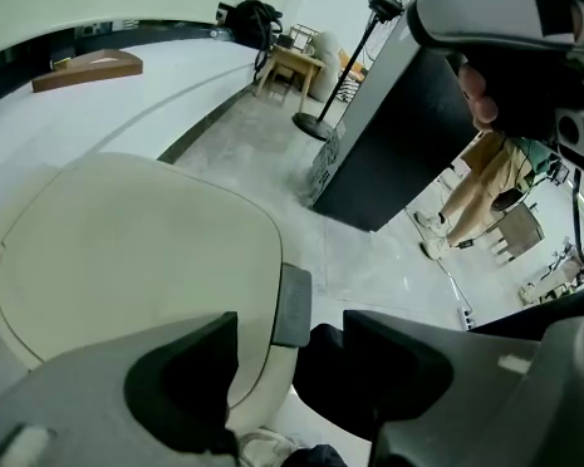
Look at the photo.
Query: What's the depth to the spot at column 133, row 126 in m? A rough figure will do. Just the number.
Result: 0.34
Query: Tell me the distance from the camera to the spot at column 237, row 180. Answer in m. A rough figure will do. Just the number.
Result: 0.78
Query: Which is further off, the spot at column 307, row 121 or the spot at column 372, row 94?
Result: spot at column 307, row 121
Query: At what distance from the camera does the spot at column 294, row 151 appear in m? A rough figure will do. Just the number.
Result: 1.10
